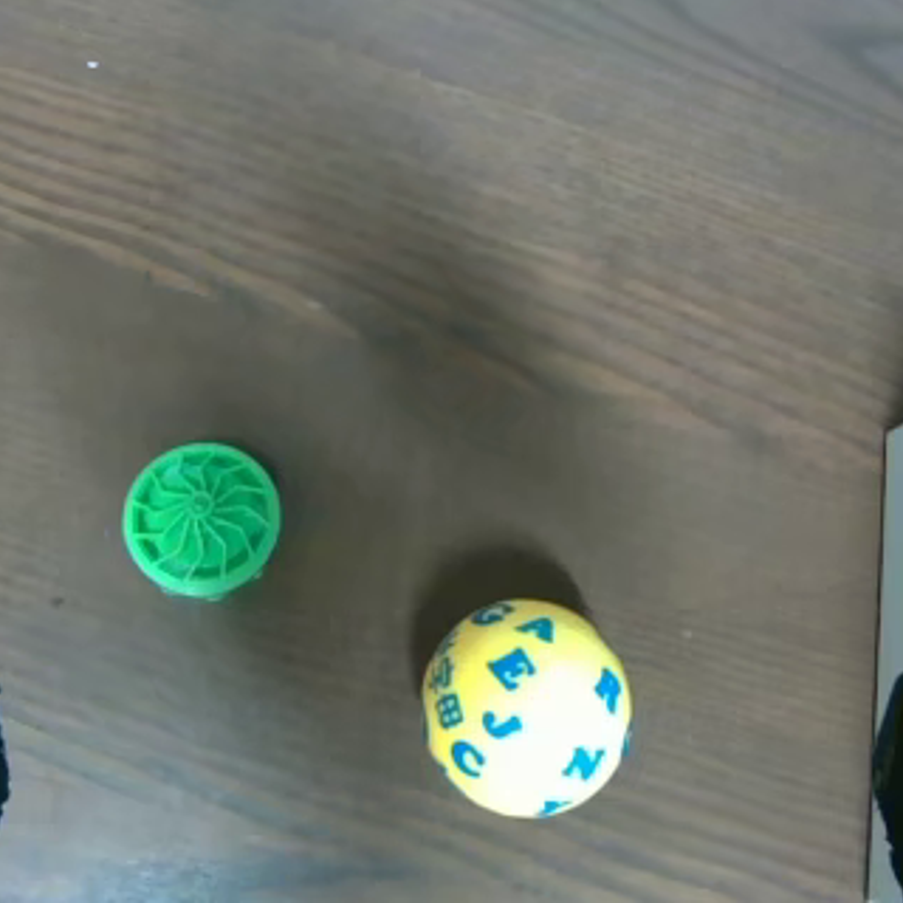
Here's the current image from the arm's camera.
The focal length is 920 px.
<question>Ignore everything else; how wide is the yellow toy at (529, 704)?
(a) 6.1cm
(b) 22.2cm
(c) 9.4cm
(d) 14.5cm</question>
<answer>(a) 6.1cm</answer>
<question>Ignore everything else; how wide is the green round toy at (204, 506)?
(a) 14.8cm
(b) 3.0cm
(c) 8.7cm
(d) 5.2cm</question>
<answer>(d) 5.2cm</answer>
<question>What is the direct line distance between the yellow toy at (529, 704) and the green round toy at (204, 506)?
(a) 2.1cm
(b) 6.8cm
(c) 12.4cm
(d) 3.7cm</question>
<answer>(c) 12.4cm</answer>
